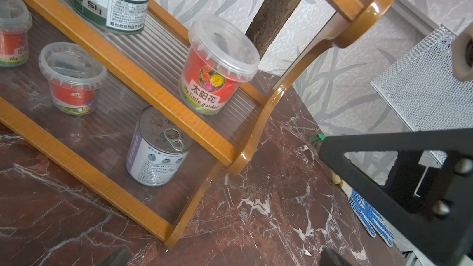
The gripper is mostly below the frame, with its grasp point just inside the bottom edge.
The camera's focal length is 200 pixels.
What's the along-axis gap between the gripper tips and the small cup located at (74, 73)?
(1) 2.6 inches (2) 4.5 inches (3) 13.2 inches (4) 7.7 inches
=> 4
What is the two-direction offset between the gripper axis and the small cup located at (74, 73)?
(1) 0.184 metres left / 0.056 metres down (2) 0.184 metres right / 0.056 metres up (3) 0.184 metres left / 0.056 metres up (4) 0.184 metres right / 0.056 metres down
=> 3
